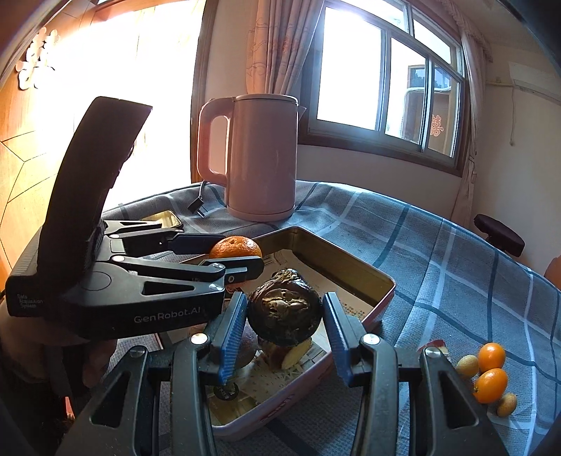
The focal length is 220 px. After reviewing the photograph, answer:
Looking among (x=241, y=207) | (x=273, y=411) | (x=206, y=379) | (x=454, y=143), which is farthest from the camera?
(x=454, y=143)

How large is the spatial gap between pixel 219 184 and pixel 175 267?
31.5 centimetres

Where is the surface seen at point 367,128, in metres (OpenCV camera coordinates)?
(0.546, -0.735, 1.181)

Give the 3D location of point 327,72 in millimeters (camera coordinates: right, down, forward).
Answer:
(262, -994, 957)

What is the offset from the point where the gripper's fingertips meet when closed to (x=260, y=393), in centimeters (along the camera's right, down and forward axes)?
(-1.8, 7.6, 0.1)

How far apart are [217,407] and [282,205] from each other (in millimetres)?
339

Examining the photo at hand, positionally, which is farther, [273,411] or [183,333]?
[183,333]

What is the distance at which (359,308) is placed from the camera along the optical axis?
211mm

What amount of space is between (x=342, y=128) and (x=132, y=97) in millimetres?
1208

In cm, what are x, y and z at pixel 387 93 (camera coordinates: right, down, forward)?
(71.0, -100.5, 107.1)

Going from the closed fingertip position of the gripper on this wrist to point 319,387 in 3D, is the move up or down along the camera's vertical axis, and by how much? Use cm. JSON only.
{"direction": "down", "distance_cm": 7.7}

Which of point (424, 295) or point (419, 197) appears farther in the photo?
point (419, 197)

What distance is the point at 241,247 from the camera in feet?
0.55

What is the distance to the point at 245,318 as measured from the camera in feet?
0.36

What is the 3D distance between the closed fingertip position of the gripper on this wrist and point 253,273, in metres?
0.04

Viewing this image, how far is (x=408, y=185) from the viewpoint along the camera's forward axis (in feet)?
4.71

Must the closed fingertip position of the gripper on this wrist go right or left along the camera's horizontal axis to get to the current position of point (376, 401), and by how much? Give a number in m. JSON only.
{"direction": "right", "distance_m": 0.025}

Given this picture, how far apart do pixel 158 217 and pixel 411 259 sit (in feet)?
1.45

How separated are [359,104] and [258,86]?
0.71 m

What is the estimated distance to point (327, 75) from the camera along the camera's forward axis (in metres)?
0.97

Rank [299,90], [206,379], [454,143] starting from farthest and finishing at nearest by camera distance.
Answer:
1. [454,143]
2. [299,90]
3. [206,379]

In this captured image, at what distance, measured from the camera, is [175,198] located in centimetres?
39.8

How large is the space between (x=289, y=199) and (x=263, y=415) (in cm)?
35.9

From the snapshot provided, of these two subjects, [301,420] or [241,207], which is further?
[241,207]

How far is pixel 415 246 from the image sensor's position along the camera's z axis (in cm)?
30.6

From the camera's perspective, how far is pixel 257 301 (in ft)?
0.38

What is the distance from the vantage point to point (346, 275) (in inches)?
9.31
